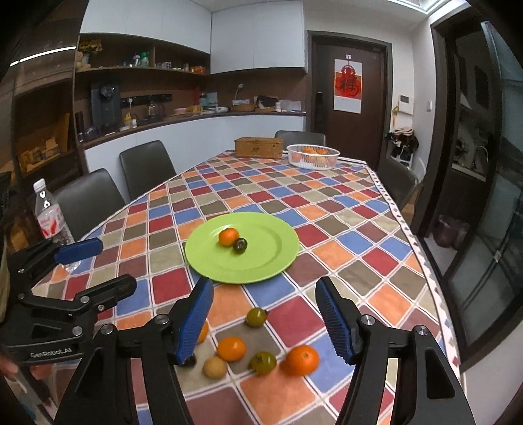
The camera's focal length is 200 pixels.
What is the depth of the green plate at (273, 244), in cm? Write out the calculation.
True size ~ 21.6 cm
Opposite edges: (185, 248), (298, 248)
Size in pixels = 298 - 185 = 113 px
Depth = focal length * true size / size in pixels = 200 * 21.6 / 113 = 38.2 cm
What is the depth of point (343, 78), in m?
1.764
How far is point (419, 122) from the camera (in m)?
1.418
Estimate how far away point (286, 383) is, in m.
0.181
